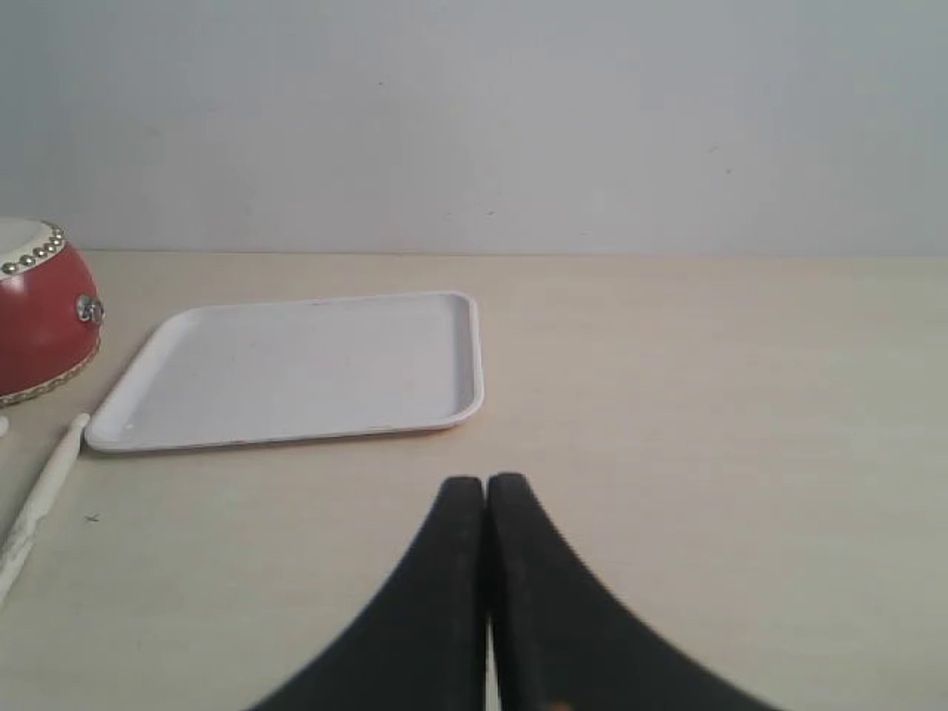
Report the distance the tray located at (298, 369) lies ahead of the fingertips along the gripper's heading. [centimetres] Roughly is fine.
40
Measure the sideways offset of the tray located at (298, 369) from the jaws. [centimetres] Roughly is fine.
13 to the left
